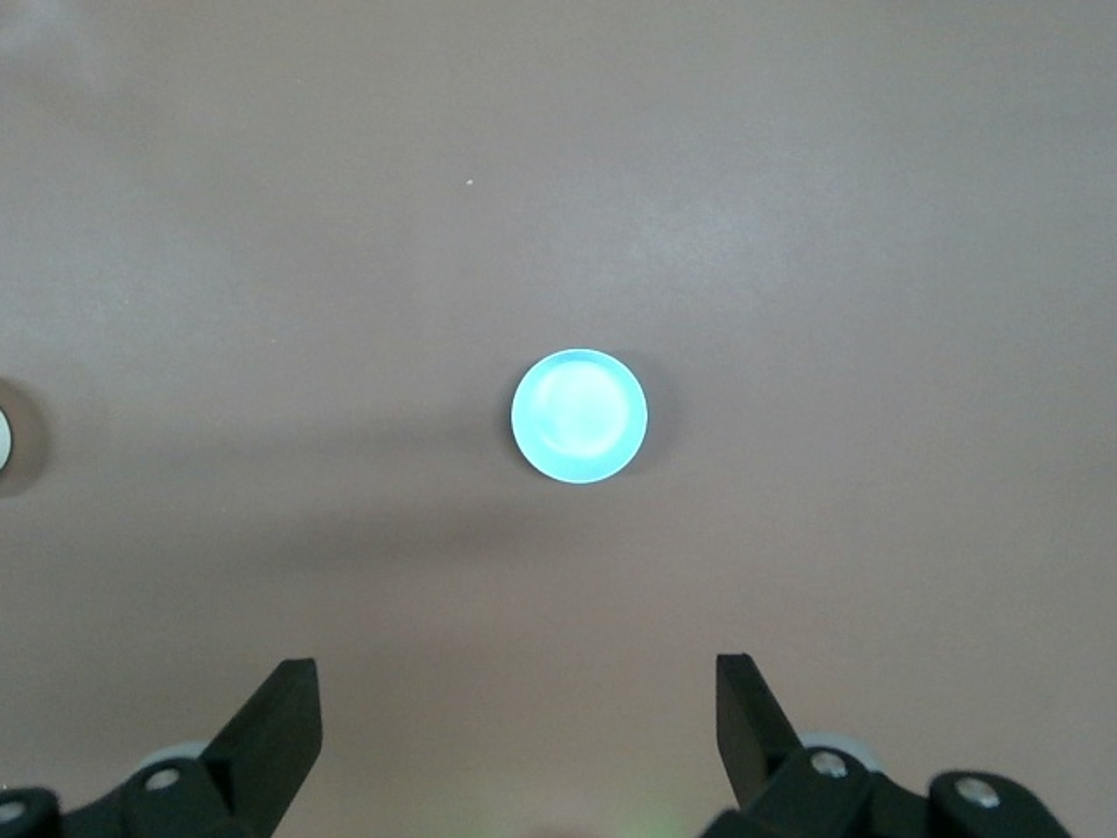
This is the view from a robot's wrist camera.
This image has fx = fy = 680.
**Question:** Tell me if the blue bowl would slide into a 25 centimetres opening without touching the sides. (yes/no)
**Answer:** yes

**Question:** please estimate depth for the blue bowl
**Answer:** 63.6 centimetres

